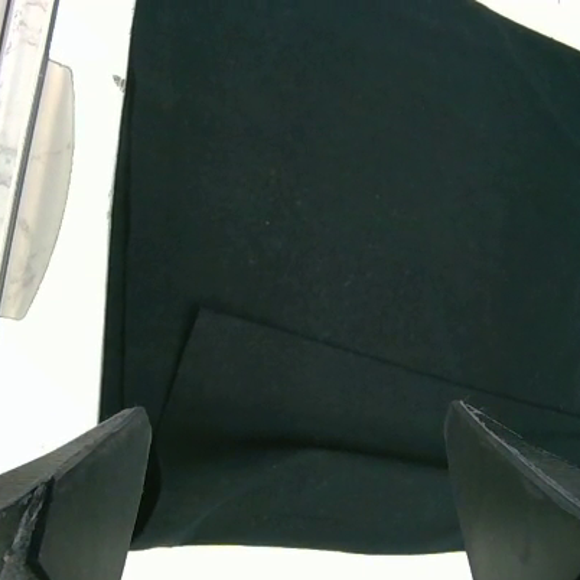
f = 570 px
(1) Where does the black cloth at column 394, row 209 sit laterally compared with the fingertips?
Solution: right 0.064 m
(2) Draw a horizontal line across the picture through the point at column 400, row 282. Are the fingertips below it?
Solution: yes
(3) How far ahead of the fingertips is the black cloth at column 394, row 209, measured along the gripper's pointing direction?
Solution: about 0.227 m
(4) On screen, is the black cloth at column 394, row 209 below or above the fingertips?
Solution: above
